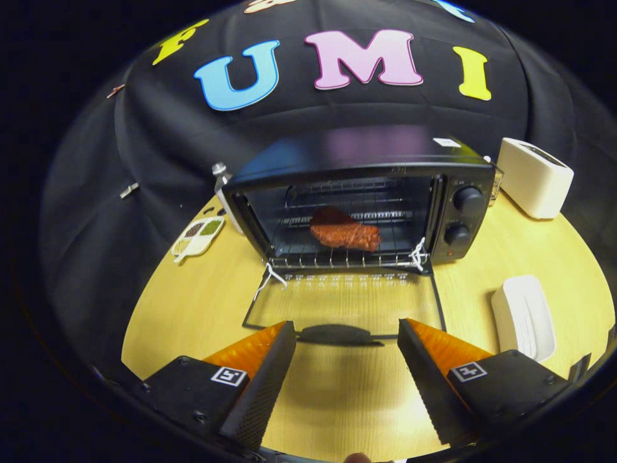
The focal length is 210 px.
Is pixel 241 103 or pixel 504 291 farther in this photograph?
pixel 241 103

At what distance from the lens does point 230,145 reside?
669mm

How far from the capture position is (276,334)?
0.408 ft

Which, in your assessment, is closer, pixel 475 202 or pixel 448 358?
pixel 448 358

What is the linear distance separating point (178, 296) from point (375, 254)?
1.383 feet

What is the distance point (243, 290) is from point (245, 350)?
265mm

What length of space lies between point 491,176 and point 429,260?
0.158m

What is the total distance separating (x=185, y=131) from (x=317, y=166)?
2.380ft

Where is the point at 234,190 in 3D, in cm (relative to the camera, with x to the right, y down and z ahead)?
(-9.6, -6.0, 25.3)

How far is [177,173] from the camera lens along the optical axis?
72.9 centimetres

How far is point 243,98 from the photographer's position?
548mm

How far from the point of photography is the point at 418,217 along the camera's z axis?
0.273 meters

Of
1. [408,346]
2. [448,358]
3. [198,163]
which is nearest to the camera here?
[448,358]

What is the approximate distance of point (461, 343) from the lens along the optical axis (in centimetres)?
7.8

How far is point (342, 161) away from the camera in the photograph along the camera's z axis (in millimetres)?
219

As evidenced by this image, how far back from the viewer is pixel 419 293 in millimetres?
253

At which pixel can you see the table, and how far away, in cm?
[337,393], 17.6 cm

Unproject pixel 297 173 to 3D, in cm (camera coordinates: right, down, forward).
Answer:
(-1.3, -7.2, 22.2)
